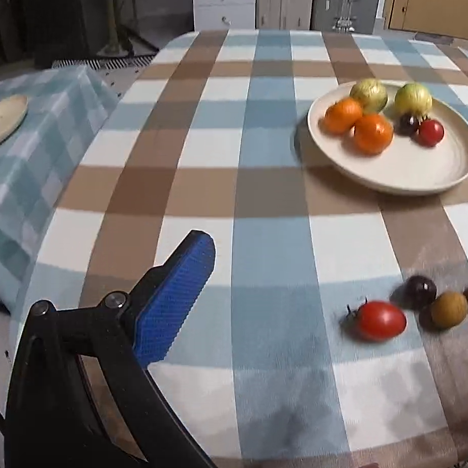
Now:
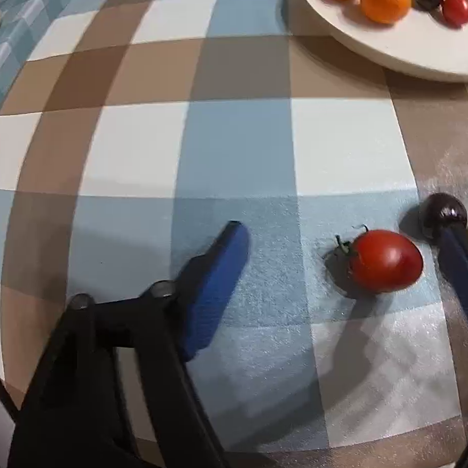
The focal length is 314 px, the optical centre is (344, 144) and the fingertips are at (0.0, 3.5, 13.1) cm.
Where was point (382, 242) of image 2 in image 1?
[377, 308]
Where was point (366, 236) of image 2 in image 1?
[366, 305]
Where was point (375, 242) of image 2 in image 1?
[372, 308]
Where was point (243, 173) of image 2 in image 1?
[279, 269]
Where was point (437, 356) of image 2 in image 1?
[419, 386]
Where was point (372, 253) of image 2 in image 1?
[371, 315]
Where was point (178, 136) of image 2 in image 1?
[230, 244]
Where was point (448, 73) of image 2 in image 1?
[423, 190]
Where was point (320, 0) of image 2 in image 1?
[323, 136]
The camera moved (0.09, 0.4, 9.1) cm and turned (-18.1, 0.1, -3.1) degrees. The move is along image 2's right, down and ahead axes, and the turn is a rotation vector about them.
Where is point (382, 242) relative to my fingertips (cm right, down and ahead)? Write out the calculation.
Same point in image 1: (377, 308)
Lens distortion: too large to triangulate
Depth by eye ≈ 14.1 cm
Right of the camera ≈ 1.8 cm
Down from the camera ≈ 4.6 cm
Offset = (right, down, depth) − fingertips = (1.8, 4.6, 14.1) − (0.0, 3.5, 13.1) = (1.8, 1.1, 1.0) cm
If I closed now, would that point be between the fingertips? maybe
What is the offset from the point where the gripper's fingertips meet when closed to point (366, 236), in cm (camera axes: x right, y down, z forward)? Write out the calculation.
Same point in image 1: (366, 305)
Lens distortion: too large to triangulate
Depth by eye ≈ 14.5 cm
Right of the camera ≈ 1.0 cm
Down from the camera ≈ 4.4 cm
Offset = (right, down, depth) − fingertips = (1.0, 4.4, 14.5) − (0.0, 3.5, 13.1) = (1.0, 0.9, 1.4) cm
If I closed now, would that point be between the fingertips? maybe
